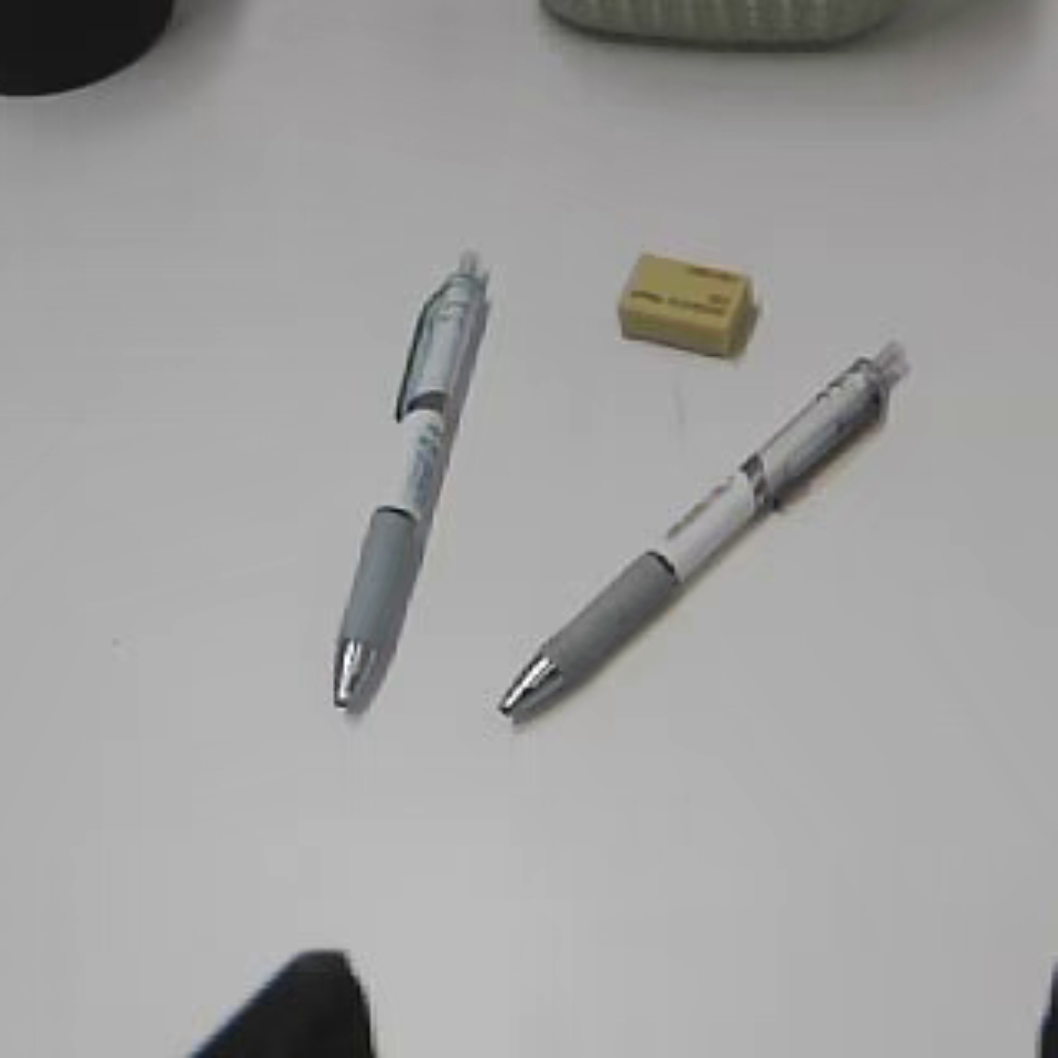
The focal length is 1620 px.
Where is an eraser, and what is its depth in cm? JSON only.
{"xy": [679, 305], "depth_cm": 43.4}
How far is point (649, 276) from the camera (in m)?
0.439
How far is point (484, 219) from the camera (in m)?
0.467
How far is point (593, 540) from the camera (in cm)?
40.8
